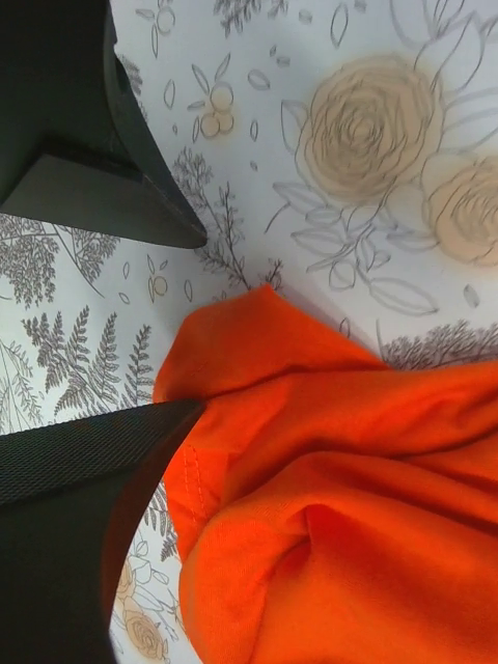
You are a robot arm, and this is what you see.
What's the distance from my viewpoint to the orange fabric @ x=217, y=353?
144 mm

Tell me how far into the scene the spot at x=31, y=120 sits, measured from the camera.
64 mm

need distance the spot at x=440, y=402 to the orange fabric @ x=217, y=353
72 mm

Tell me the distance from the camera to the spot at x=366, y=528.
100 mm

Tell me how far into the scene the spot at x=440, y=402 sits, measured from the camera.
110 mm

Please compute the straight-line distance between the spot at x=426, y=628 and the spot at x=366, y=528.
22 mm

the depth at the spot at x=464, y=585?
86 mm

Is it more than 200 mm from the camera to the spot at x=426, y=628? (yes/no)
no

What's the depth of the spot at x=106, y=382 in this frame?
191 mm

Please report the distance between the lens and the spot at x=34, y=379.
219 mm

